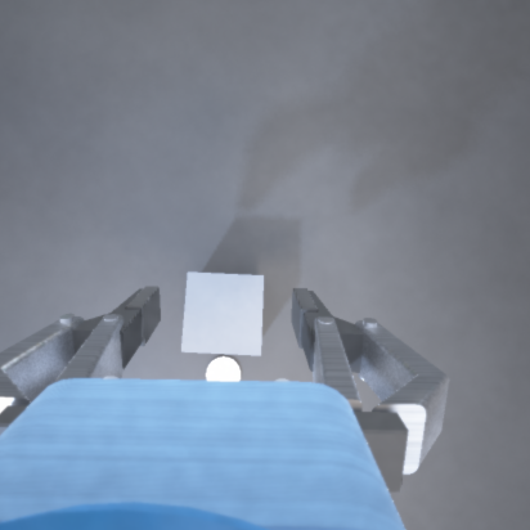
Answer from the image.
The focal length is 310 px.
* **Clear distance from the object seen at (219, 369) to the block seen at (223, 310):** 0.8 centimeters
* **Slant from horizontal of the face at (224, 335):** 0 degrees
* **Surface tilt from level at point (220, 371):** 0 degrees
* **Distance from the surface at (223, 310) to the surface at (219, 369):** 5.7 centimeters
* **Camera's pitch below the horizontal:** 82 degrees
